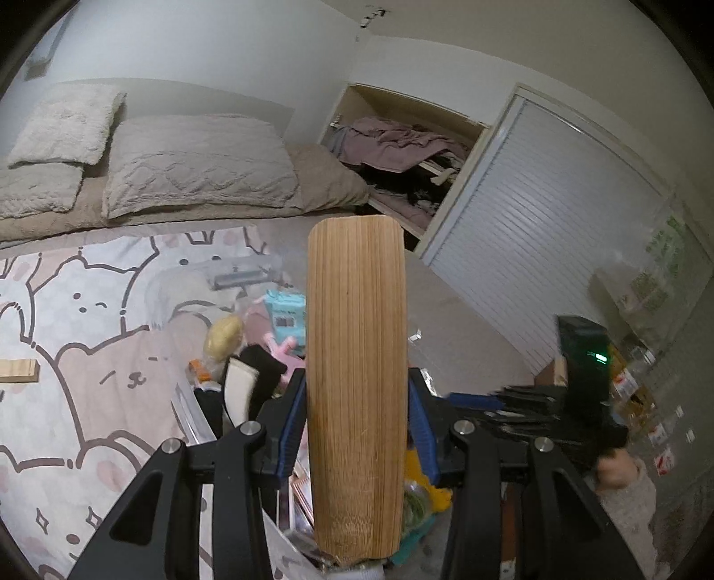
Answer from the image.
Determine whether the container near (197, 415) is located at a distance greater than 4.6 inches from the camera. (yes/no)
yes
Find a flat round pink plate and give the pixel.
I'd need a view that shows the flat round pink plate, and this one doesn't.
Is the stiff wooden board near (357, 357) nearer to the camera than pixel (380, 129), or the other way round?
the stiff wooden board near (357, 357)
